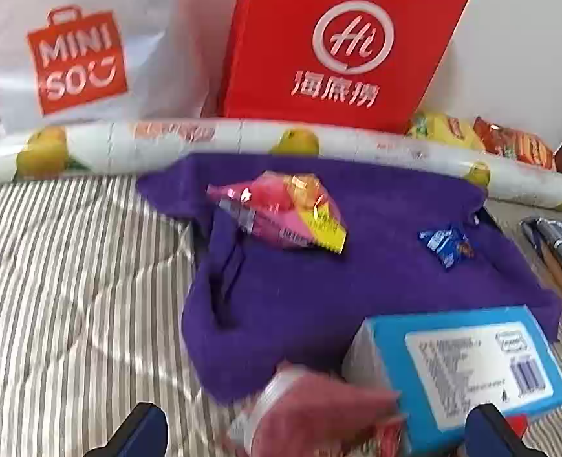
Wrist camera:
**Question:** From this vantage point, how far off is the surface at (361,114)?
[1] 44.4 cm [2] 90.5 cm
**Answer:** 1

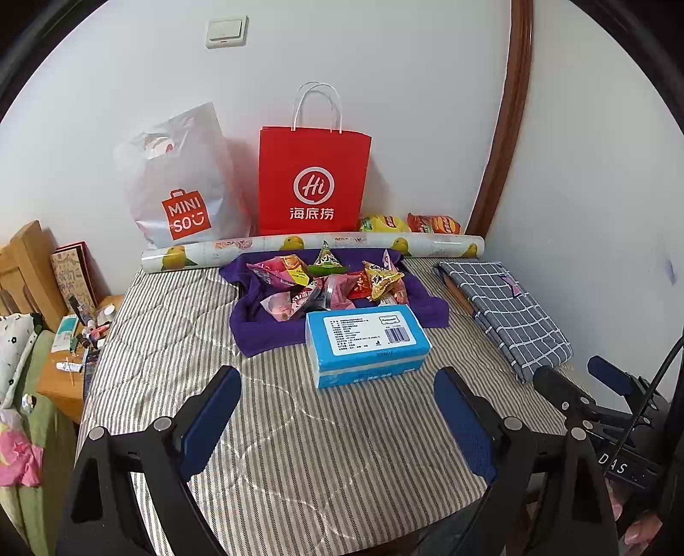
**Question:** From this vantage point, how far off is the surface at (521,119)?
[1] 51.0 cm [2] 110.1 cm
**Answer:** 1

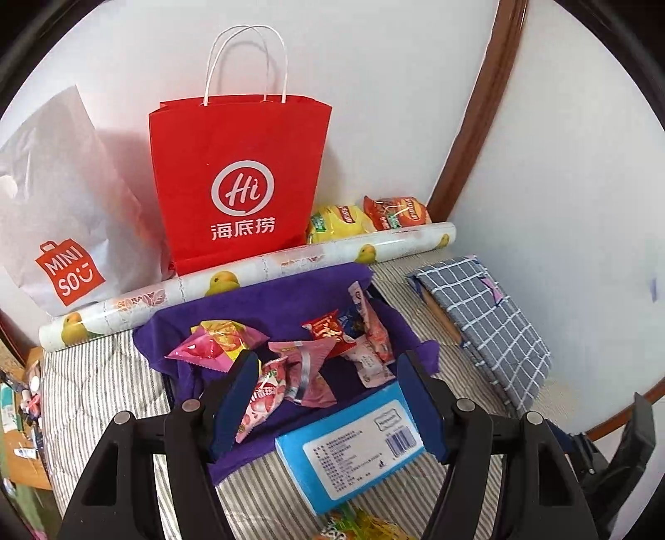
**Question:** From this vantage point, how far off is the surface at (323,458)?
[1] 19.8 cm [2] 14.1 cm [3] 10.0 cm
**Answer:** 1

